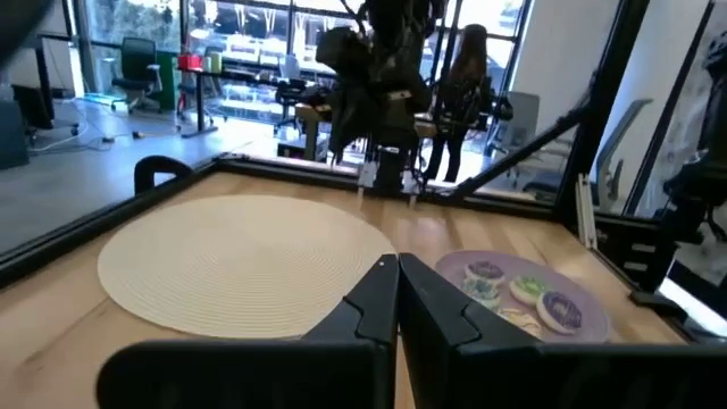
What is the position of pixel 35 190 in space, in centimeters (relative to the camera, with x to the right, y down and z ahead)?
(-231.0, -12.8, 254.4)

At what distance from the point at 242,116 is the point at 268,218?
420.7 centimetres

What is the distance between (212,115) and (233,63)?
695 mm

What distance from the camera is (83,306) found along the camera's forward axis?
34.0 centimetres

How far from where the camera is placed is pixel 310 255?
488mm

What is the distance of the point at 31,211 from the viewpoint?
2262 mm

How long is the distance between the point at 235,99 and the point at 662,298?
179.49 inches

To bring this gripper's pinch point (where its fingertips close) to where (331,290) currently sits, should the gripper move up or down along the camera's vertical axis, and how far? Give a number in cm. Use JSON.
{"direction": "down", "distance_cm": 7.4}

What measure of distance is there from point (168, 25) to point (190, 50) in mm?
387

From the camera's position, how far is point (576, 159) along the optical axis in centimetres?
70.5

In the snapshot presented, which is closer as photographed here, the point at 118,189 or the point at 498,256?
the point at 498,256

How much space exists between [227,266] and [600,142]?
0.683m

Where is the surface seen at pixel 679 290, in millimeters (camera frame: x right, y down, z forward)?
(2040, 532, 2368)

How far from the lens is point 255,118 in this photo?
14.430ft

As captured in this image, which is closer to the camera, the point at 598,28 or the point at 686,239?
the point at 686,239

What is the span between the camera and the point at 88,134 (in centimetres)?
382.8

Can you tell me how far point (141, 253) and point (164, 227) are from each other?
2.97 inches

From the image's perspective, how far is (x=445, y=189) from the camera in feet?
2.575

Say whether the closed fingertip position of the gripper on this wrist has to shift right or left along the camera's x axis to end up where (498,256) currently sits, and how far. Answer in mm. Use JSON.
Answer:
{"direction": "right", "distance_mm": 175}

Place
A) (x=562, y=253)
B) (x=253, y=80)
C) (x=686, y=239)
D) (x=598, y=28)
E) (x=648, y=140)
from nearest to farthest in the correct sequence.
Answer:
(x=562, y=253) → (x=686, y=239) → (x=648, y=140) → (x=598, y=28) → (x=253, y=80)

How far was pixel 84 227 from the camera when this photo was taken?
0.449 metres

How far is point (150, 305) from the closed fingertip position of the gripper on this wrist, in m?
0.336

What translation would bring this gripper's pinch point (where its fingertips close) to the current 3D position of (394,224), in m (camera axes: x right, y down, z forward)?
(0.039, 0.008, 0.524)

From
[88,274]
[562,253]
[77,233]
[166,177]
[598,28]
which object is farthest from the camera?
[598,28]

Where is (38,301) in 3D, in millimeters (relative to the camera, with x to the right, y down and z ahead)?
(-304, 86, 337)

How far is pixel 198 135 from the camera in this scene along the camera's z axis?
448.3 cm

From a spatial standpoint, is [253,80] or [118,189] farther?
[253,80]
